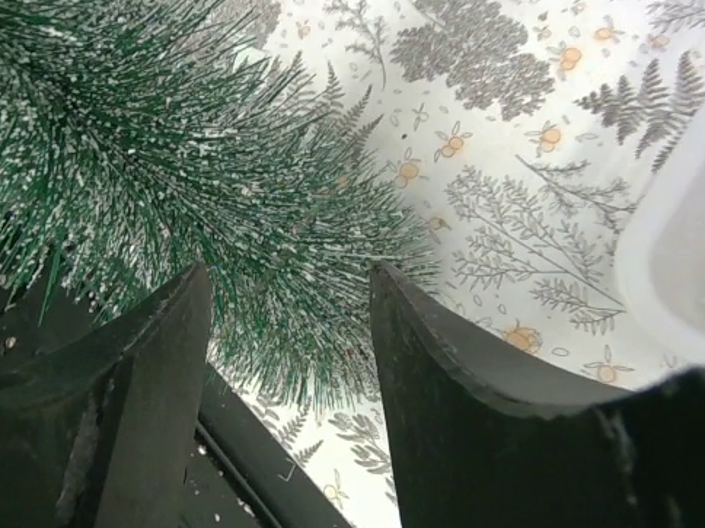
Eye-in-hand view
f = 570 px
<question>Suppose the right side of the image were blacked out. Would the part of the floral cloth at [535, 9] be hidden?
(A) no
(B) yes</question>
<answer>(B)</answer>
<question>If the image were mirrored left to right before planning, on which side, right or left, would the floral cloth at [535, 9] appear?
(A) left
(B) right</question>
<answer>(A)</answer>
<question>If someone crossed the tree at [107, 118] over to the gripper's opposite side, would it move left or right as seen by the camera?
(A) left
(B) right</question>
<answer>(B)</answer>
